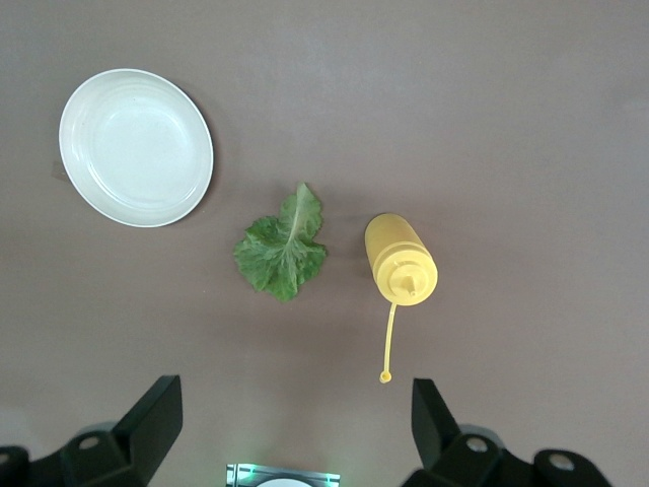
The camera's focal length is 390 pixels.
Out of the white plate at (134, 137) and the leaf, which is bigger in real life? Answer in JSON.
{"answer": "white plate"}

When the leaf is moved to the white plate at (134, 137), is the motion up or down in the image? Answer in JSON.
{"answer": "up"}

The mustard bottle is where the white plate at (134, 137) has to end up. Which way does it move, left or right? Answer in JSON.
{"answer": "right"}

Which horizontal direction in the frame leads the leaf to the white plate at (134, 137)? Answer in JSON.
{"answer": "left"}

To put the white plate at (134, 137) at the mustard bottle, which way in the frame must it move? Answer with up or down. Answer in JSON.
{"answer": "down"}

